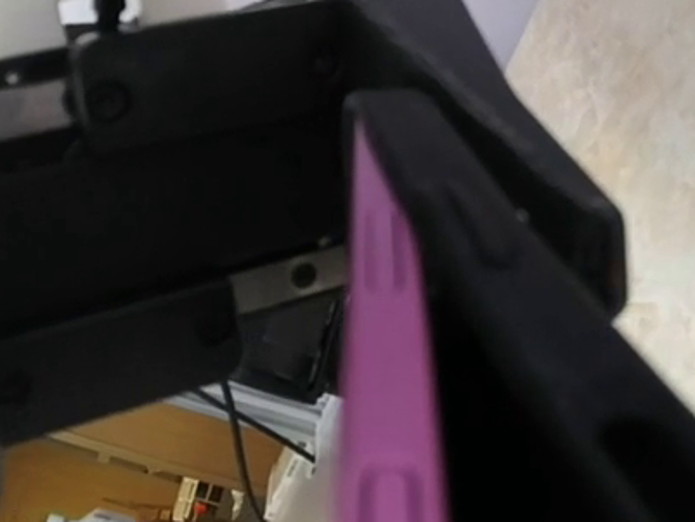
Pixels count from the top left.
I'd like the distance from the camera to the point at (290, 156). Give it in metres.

0.17 m

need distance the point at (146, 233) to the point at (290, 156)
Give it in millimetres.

31 mm

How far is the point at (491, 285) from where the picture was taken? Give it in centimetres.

8 cm

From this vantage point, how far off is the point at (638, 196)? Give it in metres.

0.36 m

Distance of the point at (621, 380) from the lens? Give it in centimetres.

7 cm

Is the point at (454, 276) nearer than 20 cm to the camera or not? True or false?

True

